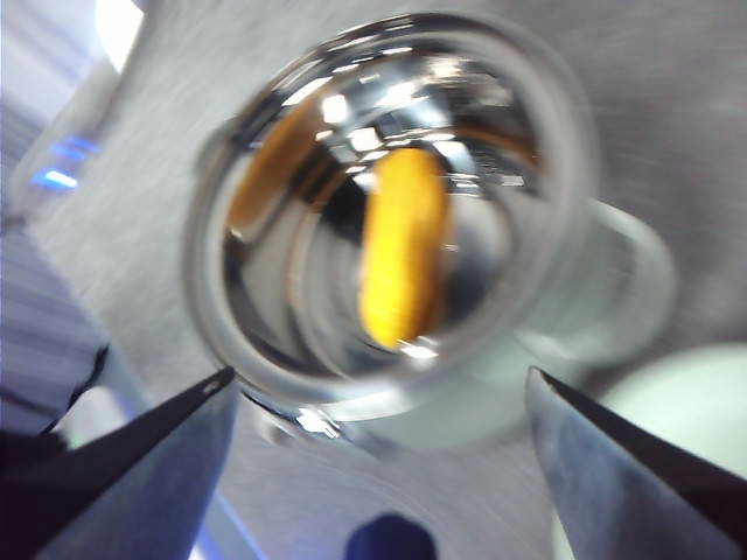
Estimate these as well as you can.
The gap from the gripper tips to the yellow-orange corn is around 7 inches.
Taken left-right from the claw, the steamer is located 4 inches to the left.
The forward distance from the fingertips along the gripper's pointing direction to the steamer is 8 inches.
